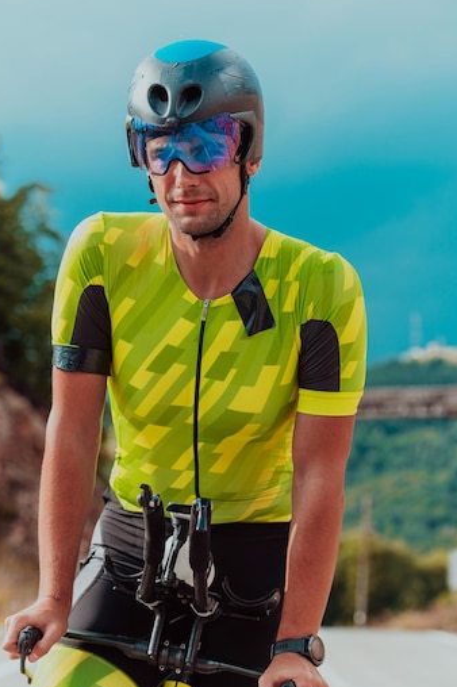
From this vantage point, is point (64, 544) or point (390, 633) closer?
point (64, 544)

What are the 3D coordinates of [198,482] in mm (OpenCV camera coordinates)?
(-73, 334, 3480)

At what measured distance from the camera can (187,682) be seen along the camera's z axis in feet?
10.7

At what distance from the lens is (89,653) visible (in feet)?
10.6

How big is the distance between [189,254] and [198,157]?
368mm

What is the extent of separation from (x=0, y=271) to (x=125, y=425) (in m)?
53.2

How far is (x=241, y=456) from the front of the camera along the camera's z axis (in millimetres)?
3468

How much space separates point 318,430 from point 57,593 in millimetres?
695

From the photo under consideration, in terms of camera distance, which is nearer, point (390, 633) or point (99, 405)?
point (99, 405)

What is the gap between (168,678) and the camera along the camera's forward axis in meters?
3.25

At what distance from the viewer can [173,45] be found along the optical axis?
125 inches

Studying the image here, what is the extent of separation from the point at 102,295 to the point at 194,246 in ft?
0.81

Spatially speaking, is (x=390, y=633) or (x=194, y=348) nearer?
(x=194, y=348)

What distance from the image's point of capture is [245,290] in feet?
11.1

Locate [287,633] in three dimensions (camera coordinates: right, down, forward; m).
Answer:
(0.13, 0.63, 3.11)

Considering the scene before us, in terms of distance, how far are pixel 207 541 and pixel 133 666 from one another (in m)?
0.45

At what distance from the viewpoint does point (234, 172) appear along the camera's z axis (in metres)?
3.23

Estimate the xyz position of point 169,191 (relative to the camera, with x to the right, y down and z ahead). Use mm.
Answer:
(-129, -333, 3181)

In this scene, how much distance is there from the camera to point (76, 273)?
136 inches

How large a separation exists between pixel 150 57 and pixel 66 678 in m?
1.38

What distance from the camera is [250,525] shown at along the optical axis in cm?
354
